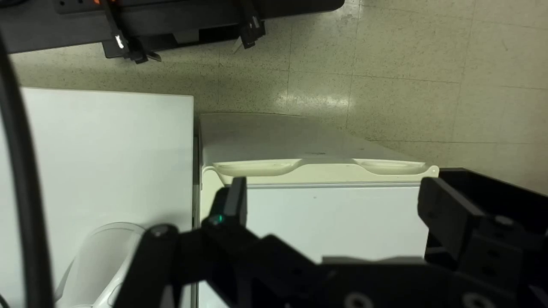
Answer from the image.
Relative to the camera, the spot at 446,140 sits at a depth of 1.58 metres.
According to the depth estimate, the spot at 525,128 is 1.67 metres from the camera.
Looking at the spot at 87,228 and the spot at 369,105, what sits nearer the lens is the spot at 87,228.
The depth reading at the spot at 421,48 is 1.43 metres.
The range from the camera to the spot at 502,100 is 1.60 metres.
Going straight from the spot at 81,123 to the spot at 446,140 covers 1.58 metres.
